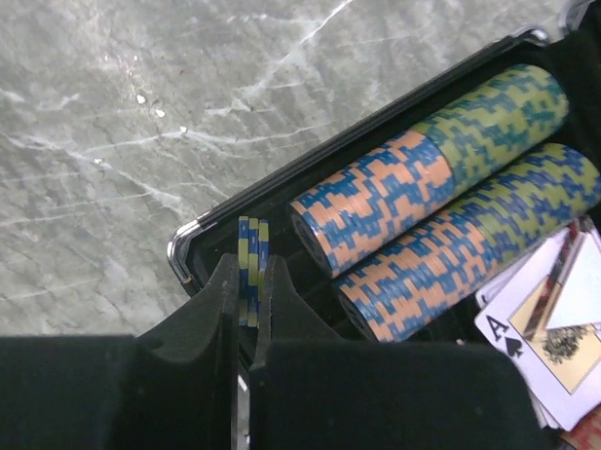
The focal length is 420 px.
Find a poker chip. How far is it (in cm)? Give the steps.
Location: (356, 210)
Endpoints: (409, 130), (452, 198)
Apparent size = √((452 - 409)² + (198 - 130)²) = 80 px
True size ≈ 3.6 cm
Distance from the camera = focal length × true size / apparent size = 420 × 3.6 / 80 = 18.9 cm
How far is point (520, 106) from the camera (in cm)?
18.9
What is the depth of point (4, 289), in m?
0.195
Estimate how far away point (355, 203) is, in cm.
17.7
